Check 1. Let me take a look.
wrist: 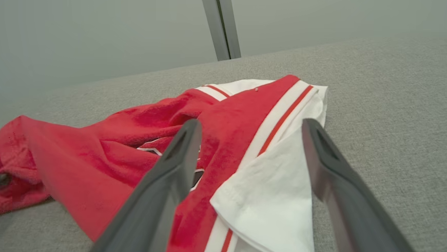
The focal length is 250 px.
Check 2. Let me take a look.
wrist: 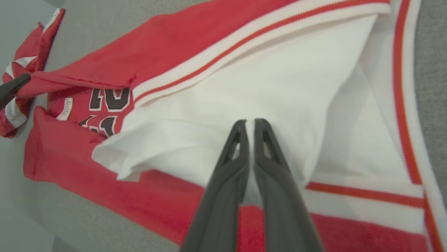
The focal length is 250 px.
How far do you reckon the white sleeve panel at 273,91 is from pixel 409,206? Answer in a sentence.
My estimate is 0.067 meters.

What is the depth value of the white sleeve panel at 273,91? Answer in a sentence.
It's about 0.115 meters away.

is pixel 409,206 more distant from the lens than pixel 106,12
Nope.

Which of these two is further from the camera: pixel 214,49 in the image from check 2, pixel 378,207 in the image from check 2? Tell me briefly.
Farther: pixel 214,49 in the image from check 2

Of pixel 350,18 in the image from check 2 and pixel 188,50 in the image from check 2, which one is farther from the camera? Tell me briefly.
Farther: pixel 188,50 in the image from check 2

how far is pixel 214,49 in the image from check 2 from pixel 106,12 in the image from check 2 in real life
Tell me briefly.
Around 0.260 meters.

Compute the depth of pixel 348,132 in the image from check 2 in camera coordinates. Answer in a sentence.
The camera is 0.096 meters from pixel 348,132 in the image from check 2.

